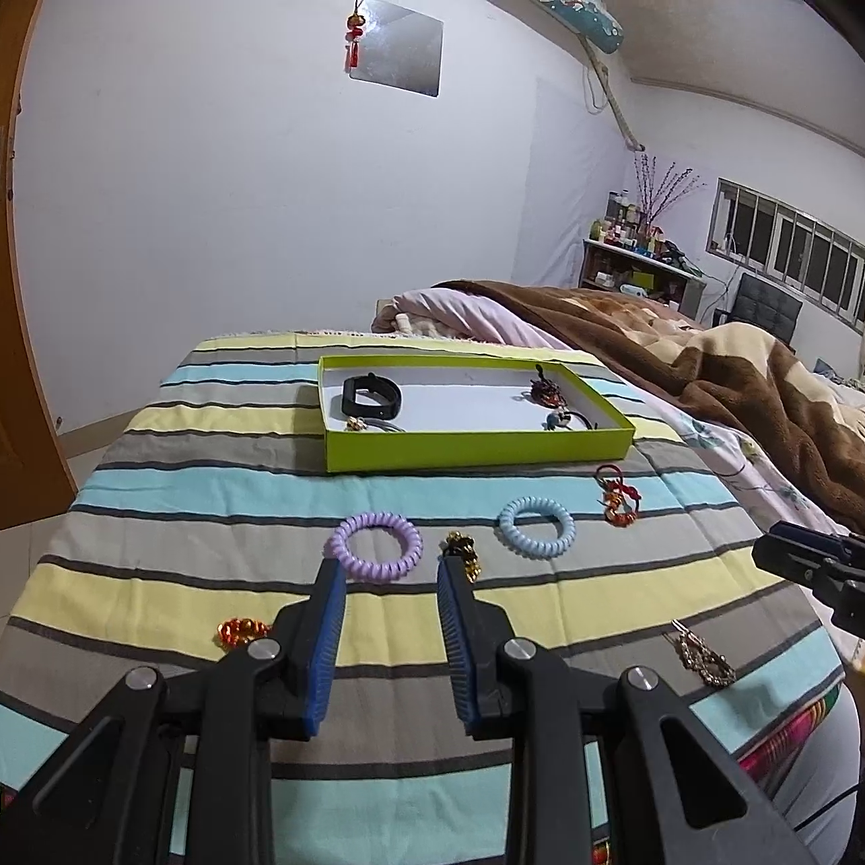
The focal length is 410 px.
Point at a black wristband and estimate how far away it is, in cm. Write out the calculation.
Position in the image: (382, 387)
Edge pixels: (342, 392), (400, 398)
Span in the image = √((400 − 342)² + (398 − 392)²) = 58 px
Actual span ≈ 5.4 cm
Distance from the camera = focal length × actual span / span in the image = 410 × 5.4 / 58 = 38.2 cm
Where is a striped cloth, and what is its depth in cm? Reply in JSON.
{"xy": [206, 517], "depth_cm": 24.8}
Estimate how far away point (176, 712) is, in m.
0.06
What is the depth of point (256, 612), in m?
0.20
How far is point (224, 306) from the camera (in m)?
1.19
